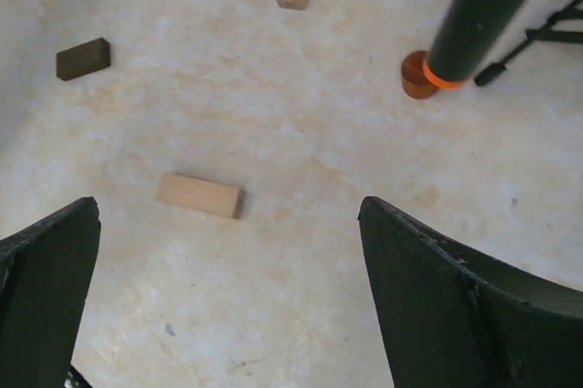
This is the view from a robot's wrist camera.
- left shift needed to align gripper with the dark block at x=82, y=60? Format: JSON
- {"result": true}
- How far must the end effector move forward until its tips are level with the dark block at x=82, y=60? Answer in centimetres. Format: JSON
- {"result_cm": 31}
